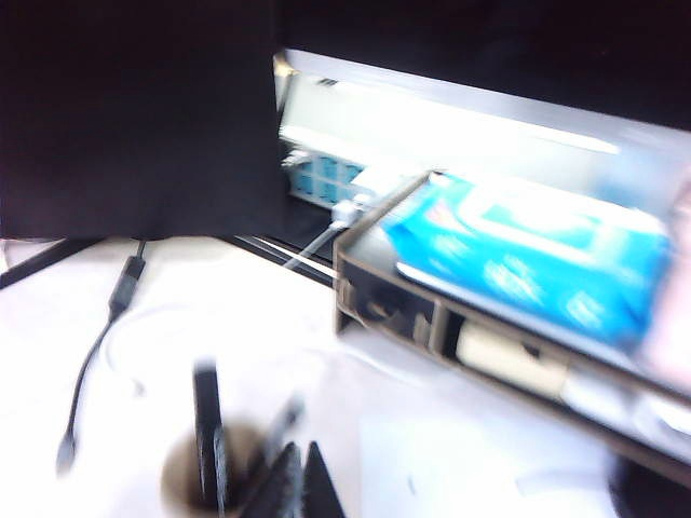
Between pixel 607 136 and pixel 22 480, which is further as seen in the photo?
pixel 22 480

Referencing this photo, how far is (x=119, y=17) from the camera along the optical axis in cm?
42.6

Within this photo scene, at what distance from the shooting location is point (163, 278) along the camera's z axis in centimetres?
58.0

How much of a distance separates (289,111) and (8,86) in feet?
1.184

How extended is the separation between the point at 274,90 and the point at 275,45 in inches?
1.58

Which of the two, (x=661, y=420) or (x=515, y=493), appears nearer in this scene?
(x=661, y=420)

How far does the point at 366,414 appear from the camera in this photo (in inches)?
17.27

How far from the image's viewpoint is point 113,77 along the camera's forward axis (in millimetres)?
456

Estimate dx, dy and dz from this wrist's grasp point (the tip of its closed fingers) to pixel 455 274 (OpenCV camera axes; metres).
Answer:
(0.092, -0.023, 0.299)

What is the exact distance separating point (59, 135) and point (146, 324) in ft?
0.678

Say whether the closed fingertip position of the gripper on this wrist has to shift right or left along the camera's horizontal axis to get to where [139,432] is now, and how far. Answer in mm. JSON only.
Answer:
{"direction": "left", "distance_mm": 169}

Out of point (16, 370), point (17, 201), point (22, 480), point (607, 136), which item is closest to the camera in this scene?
point (607, 136)

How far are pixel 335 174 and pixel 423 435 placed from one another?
0.380 m

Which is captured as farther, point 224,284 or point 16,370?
point 224,284

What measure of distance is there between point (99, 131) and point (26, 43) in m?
0.093

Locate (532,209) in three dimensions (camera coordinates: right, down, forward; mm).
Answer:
(152, -40, 412)

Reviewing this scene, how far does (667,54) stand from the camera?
0.303 metres

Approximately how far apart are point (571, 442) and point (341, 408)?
20.0cm

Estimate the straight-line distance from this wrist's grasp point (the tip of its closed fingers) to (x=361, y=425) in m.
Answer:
0.351

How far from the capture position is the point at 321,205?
2.367 ft

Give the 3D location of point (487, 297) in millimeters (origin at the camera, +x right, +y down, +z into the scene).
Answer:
(108, 32, 389)

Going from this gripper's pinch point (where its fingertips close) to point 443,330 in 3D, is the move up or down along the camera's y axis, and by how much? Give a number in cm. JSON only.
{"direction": "down", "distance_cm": 2.7}

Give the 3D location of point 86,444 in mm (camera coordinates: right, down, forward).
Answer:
(-218, 154, 405)

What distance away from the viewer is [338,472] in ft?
1.291

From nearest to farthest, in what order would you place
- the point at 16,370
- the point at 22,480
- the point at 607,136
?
1. the point at 607,136
2. the point at 22,480
3. the point at 16,370

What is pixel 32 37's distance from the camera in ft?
1.407

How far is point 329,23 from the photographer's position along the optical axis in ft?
1.396
